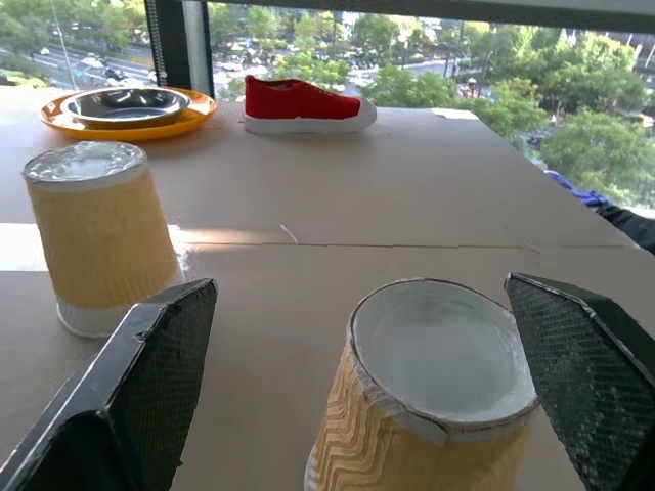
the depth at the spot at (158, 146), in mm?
Maybe 441 mm.
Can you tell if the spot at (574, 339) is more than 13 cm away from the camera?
no
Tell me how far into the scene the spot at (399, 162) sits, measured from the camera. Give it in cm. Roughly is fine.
Estimated at 44 cm.
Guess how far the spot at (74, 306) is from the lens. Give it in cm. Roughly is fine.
It's roughly 21 cm from the lens.
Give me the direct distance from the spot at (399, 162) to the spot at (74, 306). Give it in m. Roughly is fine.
0.33 m or so.
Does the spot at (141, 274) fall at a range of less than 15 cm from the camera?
no
